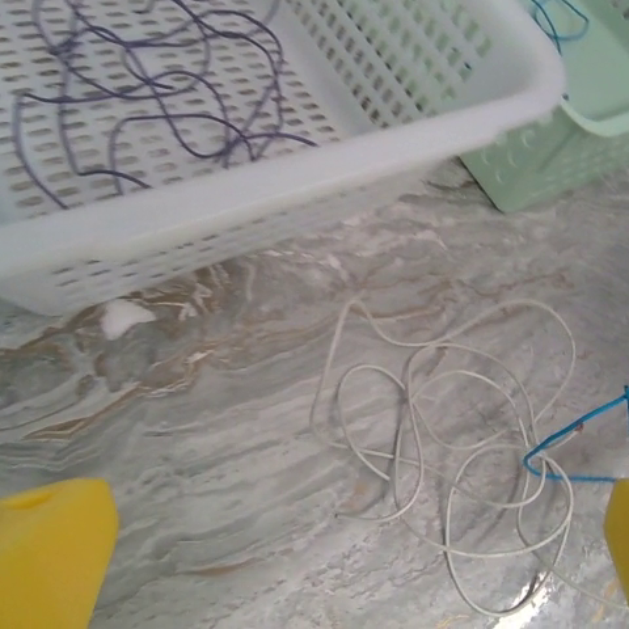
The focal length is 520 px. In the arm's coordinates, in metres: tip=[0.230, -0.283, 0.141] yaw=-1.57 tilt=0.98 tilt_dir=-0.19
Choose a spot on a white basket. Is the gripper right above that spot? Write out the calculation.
White basket: at (400, 84)
Where the gripper would land: (274, 558)
Gap right in the picture: about 0.043 m
Gap up in the picture: about 0.225 m
Picture right, in the arm's axes = (cos(yaw), sin(yaw)) = (cos(-1.57), sin(-1.57)) = (0.001, -1.000)
Picture up, in the arm's axes = (-sin(yaw), cos(yaw)) = (1.000, 0.001)
Move = gap right * picture right + gap up * picture up = 0.043 * (0.001, -1.000) + 0.225 * (1.000, 0.001) = (0.225, -0.043) m
Goal = tip + move = (0.230, -0.283) + (0.225, -0.043) = (0.455, -0.326) m
Length of the move = sqrt(0.225^2 + (-0.043)^2) = 0.229 m
Lined up (within 0.02 m)? 0.229 >= 0.02, so no
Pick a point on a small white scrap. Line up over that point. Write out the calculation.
Small white scrap: at (123, 315)
Where the gripper would land: (274, 558)
Gap right in the picture: about -0.074 m
Gap up in the picture: about 0.095 m
Picture right, in the arm's axes = (cos(yaw), sin(yaw)) = (cos(-1.57), sin(-1.57)) = (0.001, -1.000)
Picture up, in the arm's axes = (-sin(yaw), cos(yaw)) = (1.000, 0.001)
Move = gap right * picture right + gap up * picture up = -0.074 * (0.001, -1.000) + 0.095 * (1.000, 0.001) = (0.095, 0.074) m
Goal = tip + move = (0.230, -0.283) + (0.095, 0.074) = (0.325, -0.209) m
Length of the move = sqrt(0.095^2 + 0.074^2) = 0.120 m
Lined up before the move (within 0.02 m)? 0.120 >= 0.02, so no
